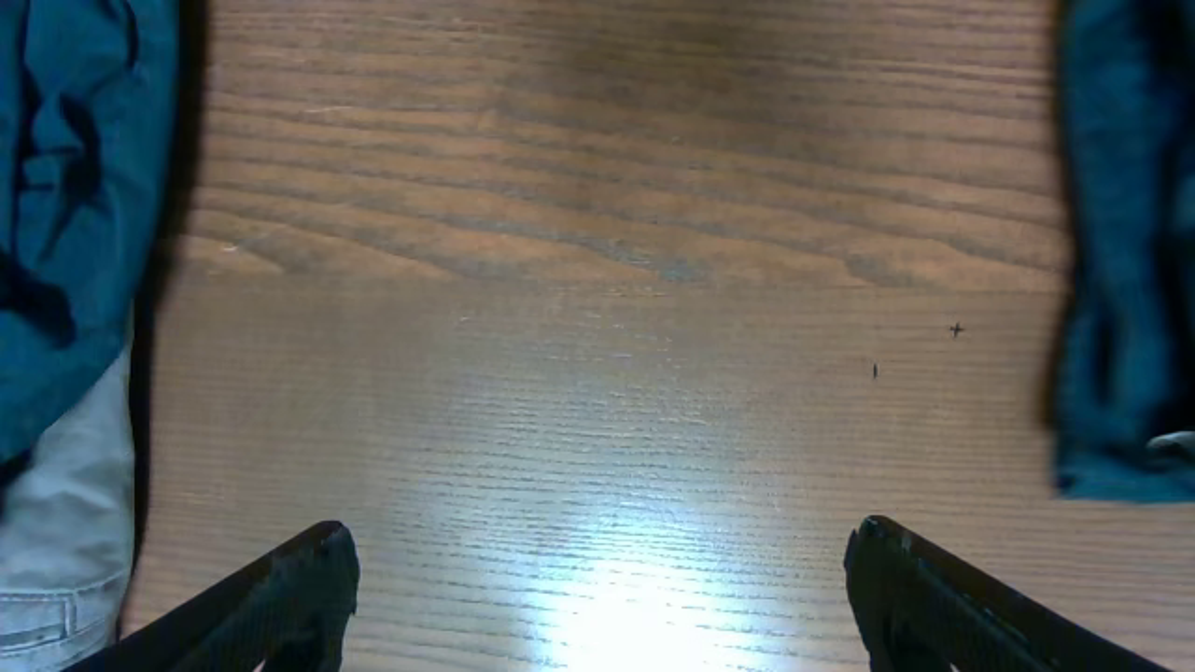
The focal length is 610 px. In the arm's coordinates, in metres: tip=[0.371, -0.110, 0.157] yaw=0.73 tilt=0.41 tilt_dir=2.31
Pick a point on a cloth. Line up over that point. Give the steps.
Cloth: pixel (68, 493)
Where the gripper would land: (601, 399)
Error right in the picture: about -0.215 m
Error up in the picture: about -0.037 m
Picture right, in the arm's axes = (cos(yaw), sin(yaw)) = (cos(0.73), sin(0.73)) = (0.745, 0.667)
Picture up, in the arm's axes = (-sin(yaw), cos(yaw)) = (-0.667, 0.745)
Move = error right * picture right + error up * picture up = -0.215 * (0.745, 0.667) + (-0.037) * (-0.667, 0.745) = (-0.135, -0.171) m
Target = tip + move = (0.371, -0.110) + (-0.135, -0.171) = (0.236, -0.281) m
Length of the move = sqrt((-0.135)^2 + (-0.171)^2) = 0.218 m
Lined up to begin with (within 0.02 m)? 0.218 >= 0.02, so no
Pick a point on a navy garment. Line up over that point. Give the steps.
Navy garment: pixel (88, 49)
Where the gripper would land: (601, 399)
Error right in the picture: about -0.194 m
Error up in the picture: about 0.134 m
Picture right, in the arm's axes = (cos(yaw), sin(yaw)) = (cos(0.73), sin(0.73)) = (0.745, 0.667)
Picture up, in the arm's axes = (-sin(yaw), cos(yaw)) = (-0.667, 0.745)
Move = error right * picture right + error up * picture up = -0.194 * (0.745, 0.667) + 0.134 * (-0.667, 0.745) = (-0.234, -0.030) m
Target = tip + move = (0.371, -0.110) + (-0.234, -0.030) = (0.137, -0.140) m
Length of the move = sqrt((-0.234)^2 + (-0.030)^2) = 0.236 m
Lined up to begin with (within 0.02 m)? 0.236 >= 0.02, so no
